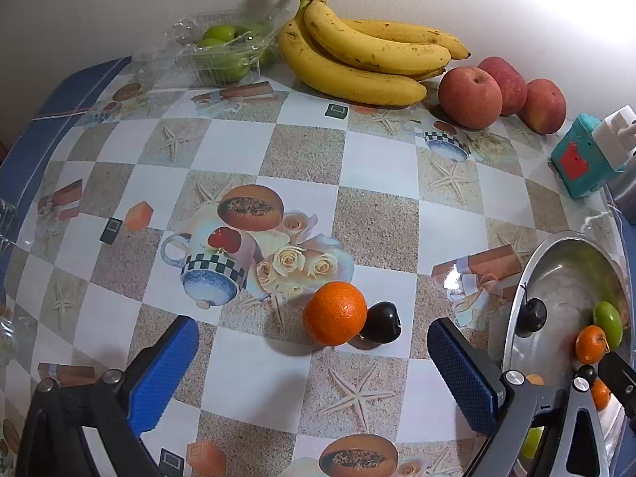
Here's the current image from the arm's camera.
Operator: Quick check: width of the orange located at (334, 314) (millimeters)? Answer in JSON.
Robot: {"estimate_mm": 38}
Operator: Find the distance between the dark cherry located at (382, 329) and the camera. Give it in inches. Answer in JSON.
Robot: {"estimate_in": 6.4}
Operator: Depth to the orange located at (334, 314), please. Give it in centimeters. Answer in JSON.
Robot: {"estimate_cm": 14.8}
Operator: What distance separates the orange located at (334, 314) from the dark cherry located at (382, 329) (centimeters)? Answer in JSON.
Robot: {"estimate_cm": 3.7}
